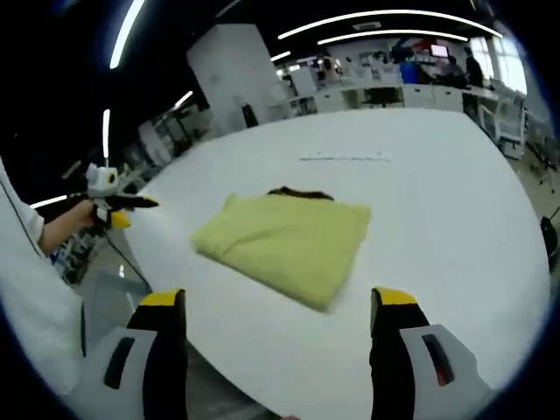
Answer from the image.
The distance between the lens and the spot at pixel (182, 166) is 1360 millimetres.
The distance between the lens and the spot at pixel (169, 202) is 796 millimetres.
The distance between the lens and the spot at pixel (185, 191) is 806 millimetres.
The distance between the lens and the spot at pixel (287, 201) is 413 millimetres.
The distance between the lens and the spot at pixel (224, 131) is 3170 millimetres.
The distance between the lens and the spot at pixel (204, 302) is 294 millimetres.
